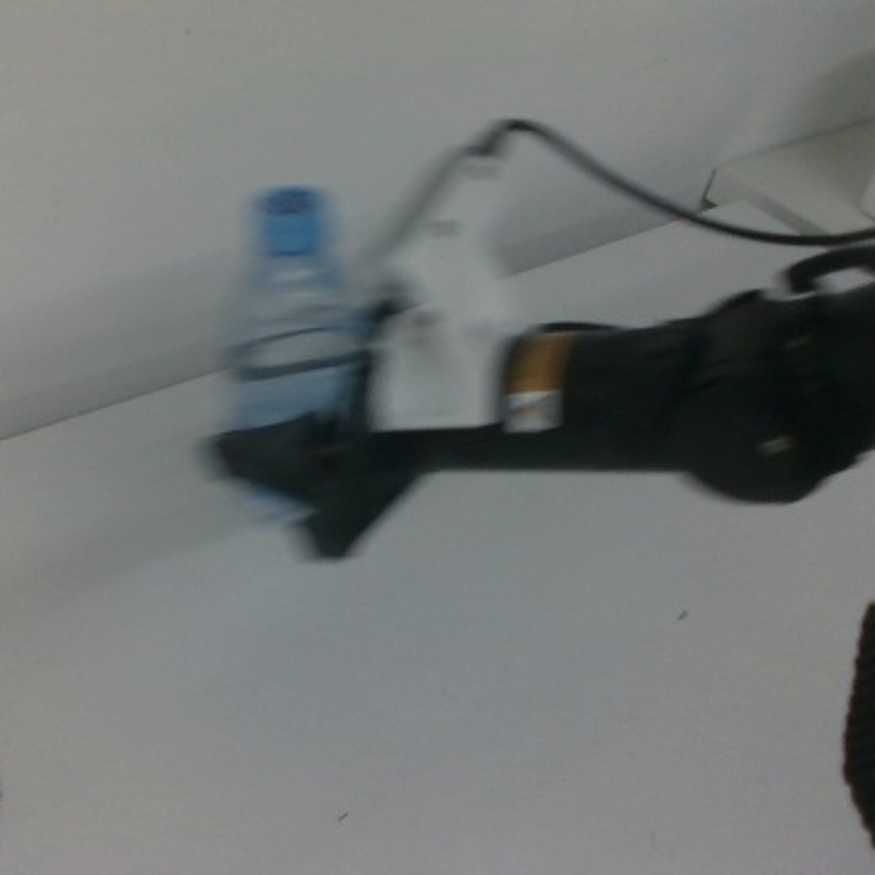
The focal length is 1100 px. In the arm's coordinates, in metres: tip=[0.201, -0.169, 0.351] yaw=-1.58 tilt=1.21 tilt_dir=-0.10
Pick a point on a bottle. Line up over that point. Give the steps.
Bottle: pixel (300, 339)
Spot straight below the gripper: below the image
Gap right in the image: about 0.004 m
Gap up in the image: about 0.299 m
Image right, in the arm's axes = (cos(yaw), sin(yaw)) = (cos(-1.58), sin(-1.58)) = (-0.009, -1.000)
Image up, in the arm's axes = (-sin(yaw), cos(yaw)) = (1.000, -0.009)
Move = gap right * image right + gap up * image up = 0.004 * (-0.009, -1.000) + 0.299 * (1.000, -0.009) = (0.299, -0.007) m
Goal = tip + move = (0.201, -0.169) + (0.299, -0.007) = (0.500, -0.176) m
Distance to move = sqrt(0.299^2 + (-0.007)^2) = 0.299 m
Lined up before moving (within 0.02 m)? 0.299 >= 0.02, so no
